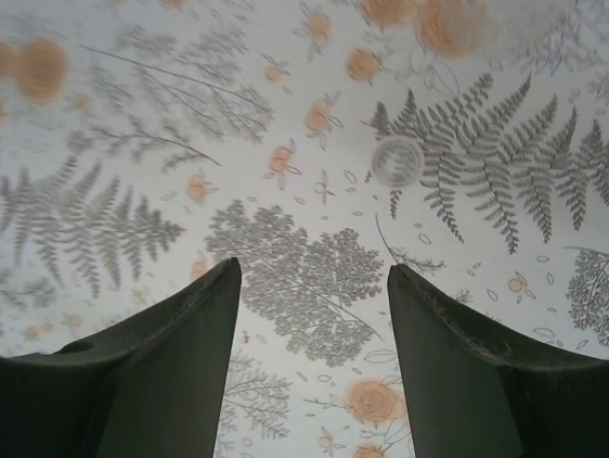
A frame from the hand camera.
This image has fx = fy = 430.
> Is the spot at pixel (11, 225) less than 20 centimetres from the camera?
no
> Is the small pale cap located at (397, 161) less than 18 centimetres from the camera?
no
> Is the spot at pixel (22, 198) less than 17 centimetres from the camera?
no
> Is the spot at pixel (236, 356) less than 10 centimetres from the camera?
no
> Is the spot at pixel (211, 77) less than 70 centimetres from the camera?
yes
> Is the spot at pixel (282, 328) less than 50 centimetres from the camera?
yes
